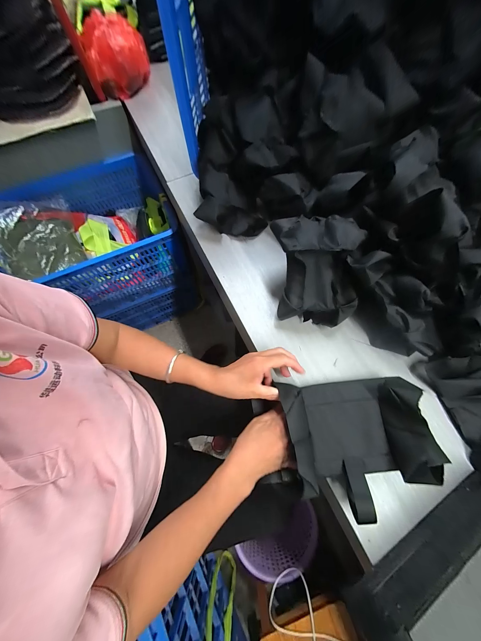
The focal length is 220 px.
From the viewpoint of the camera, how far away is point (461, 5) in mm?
354

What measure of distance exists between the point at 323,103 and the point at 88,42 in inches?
30.13

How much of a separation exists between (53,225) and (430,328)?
113.4cm

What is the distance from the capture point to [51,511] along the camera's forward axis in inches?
7.71

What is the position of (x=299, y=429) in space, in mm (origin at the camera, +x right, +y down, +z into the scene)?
(89, 165, 326)

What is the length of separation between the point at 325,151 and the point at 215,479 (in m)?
0.583

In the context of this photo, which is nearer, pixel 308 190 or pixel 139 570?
pixel 139 570

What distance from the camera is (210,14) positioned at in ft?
1.472

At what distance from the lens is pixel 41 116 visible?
25.23 inches

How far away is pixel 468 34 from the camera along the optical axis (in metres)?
0.361

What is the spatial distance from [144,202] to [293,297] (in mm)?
887

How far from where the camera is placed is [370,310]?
44.2 centimetres

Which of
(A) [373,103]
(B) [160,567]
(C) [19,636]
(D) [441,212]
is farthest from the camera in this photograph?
(A) [373,103]

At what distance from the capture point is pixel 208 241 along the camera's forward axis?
0.523 metres

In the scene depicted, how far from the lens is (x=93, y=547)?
0.698 feet

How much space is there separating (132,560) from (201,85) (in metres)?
0.885

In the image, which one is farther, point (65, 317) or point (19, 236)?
point (19, 236)

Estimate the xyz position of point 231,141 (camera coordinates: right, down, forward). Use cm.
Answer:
(-2.0, -37.9, 46.3)

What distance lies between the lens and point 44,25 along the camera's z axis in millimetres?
590

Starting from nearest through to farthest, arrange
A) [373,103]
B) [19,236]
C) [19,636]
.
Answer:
[19,636]
[373,103]
[19,236]

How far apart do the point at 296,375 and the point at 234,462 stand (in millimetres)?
184

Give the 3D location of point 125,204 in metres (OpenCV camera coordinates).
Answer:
(-0.484, -0.489, 0.924)

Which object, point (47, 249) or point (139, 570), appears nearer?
point (139, 570)
